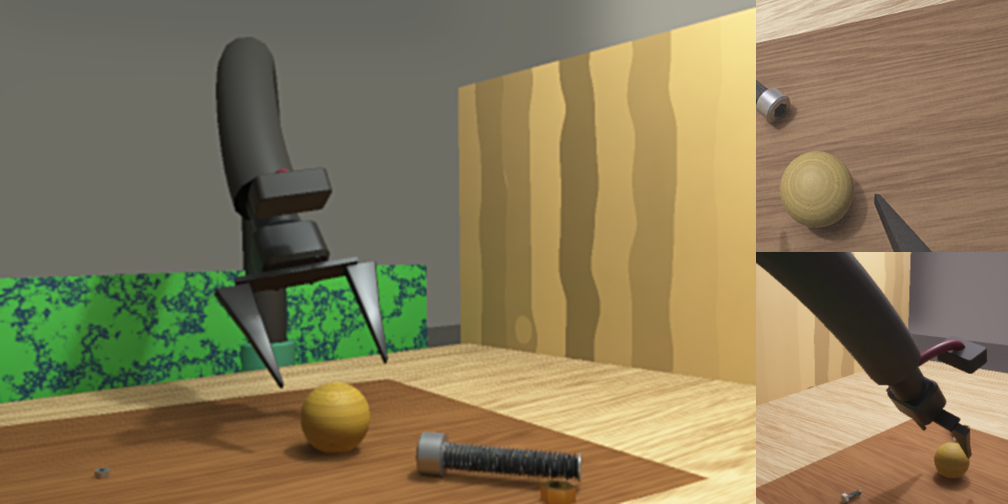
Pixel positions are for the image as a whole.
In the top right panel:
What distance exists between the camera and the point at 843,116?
0.219 metres

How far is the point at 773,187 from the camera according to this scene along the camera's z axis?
0.180m

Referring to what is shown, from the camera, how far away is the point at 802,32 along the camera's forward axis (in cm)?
26.0

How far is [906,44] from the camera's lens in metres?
0.266

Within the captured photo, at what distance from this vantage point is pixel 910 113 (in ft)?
0.754

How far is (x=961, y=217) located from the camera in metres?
0.196

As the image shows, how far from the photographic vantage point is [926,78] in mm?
249

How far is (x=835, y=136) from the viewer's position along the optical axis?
209 millimetres
